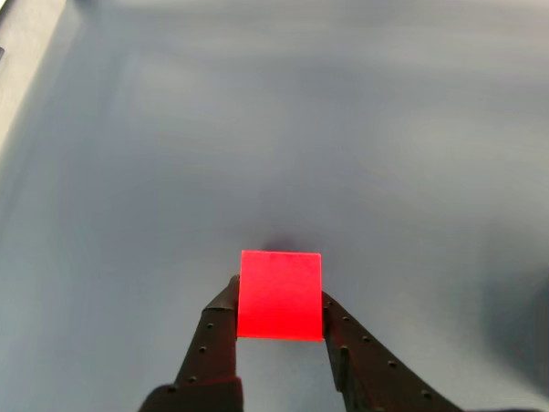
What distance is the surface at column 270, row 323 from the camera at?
3.8 inches
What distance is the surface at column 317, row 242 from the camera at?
5.7 inches
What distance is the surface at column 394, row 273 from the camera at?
5.5 inches
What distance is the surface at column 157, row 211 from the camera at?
5.8 inches
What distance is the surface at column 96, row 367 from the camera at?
5.1 inches
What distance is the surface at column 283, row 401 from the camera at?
4.9 inches
